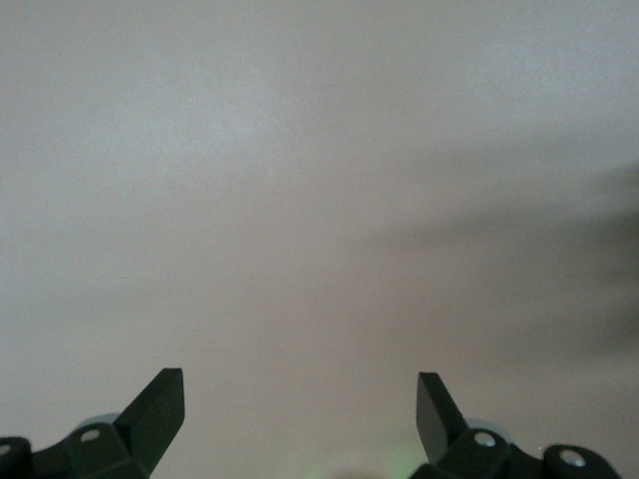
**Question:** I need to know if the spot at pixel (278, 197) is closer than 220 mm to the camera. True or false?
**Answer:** False

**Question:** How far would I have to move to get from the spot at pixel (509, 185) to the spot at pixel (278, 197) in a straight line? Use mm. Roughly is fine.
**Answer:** Approx. 307 mm

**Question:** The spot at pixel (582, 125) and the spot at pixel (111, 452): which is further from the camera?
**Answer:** The spot at pixel (582, 125)

